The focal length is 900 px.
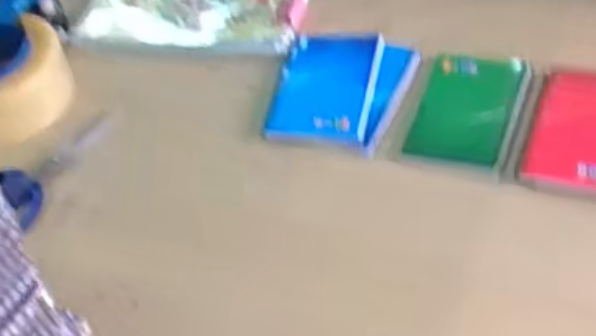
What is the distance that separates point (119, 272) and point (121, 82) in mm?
240

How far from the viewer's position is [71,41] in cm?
92.3

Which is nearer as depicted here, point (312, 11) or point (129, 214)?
point (129, 214)

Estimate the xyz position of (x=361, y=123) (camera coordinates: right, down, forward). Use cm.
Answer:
(5.4, -3.8, 76.8)

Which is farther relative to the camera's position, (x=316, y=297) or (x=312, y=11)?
(x=312, y=11)

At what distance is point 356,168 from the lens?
720 mm

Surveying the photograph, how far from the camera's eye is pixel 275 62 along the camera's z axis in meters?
0.873

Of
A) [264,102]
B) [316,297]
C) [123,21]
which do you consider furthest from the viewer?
[123,21]

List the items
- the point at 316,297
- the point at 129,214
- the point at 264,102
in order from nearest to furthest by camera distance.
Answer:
the point at 316,297 → the point at 129,214 → the point at 264,102

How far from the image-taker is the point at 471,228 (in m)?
0.667

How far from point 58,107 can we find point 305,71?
0.236 meters

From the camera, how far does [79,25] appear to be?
934 mm

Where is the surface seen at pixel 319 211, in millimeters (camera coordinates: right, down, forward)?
(16, 33, 681)

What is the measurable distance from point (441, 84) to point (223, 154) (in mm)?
202

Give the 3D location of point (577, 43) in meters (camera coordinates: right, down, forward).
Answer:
(0.256, -0.114, 0.827)

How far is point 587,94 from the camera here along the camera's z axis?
2.490ft

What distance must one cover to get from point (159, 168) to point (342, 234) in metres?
0.189

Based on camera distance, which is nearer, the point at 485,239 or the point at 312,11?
the point at 485,239

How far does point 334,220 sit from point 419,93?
0.177 m

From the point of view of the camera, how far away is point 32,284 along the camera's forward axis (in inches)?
21.59

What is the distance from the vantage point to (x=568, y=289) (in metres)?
0.630

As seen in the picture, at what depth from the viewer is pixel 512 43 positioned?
0.846m

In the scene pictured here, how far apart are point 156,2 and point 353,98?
0.893 ft
